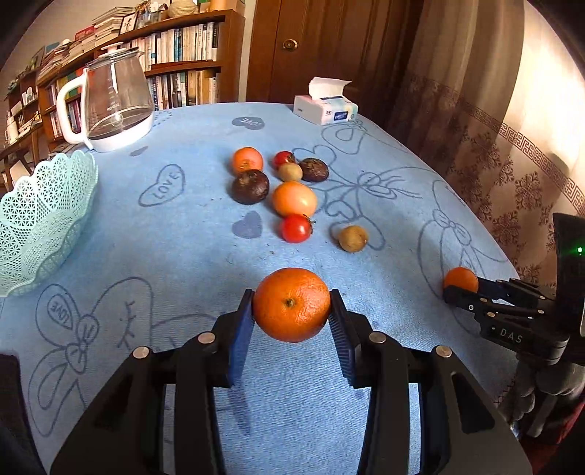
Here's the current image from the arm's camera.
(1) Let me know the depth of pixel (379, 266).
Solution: about 20.5 cm
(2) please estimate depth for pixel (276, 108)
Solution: about 46.7 cm
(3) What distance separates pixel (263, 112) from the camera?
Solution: about 44.1 cm
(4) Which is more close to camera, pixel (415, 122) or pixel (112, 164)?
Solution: pixel (112, 164)
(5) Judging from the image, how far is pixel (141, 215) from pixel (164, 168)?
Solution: about 9.1 cm
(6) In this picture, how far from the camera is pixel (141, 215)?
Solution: about 20.4 cm
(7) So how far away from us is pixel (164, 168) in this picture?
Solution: about 26.1 cm
